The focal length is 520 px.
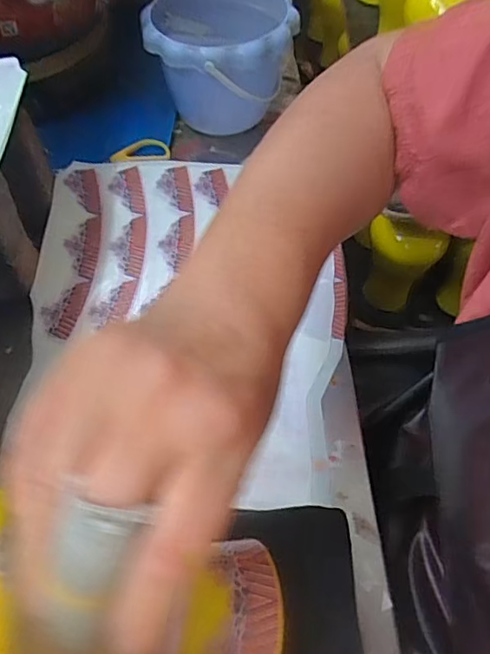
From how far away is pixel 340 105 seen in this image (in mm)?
292

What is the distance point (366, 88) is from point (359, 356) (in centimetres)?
29.3

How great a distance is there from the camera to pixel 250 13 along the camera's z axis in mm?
588

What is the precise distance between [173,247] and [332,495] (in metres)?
0.272

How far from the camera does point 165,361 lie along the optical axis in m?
0.169

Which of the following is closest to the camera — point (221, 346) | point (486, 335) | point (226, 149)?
point (221, 346)

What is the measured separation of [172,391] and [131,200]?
1.376ft

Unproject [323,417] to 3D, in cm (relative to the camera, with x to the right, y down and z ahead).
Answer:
(6.1, 7.1, 40.9)

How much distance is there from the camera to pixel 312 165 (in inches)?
10.66

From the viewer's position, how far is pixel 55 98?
58.6cm

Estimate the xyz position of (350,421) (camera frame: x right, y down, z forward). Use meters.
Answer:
(0.082, 0.073, 0.410)

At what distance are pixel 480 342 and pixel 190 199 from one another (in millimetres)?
356

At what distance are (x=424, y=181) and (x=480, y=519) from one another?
0.182m

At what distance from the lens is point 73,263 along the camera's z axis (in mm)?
494

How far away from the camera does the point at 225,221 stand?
0.821ft

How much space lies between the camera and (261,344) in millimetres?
211

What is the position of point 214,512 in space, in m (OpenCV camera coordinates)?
(-0.009, 0.054, 0.152)

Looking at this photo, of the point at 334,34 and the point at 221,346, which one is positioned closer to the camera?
the point at 221,346

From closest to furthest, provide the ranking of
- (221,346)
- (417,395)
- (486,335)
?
(221,346) < (486,335) < (417,395)

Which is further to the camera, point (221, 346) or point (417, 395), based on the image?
point (417, 395)

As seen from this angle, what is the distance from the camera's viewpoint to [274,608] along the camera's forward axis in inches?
9.31

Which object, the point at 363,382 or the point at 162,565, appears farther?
the point at 363,382

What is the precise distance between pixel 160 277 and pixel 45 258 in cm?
10.8
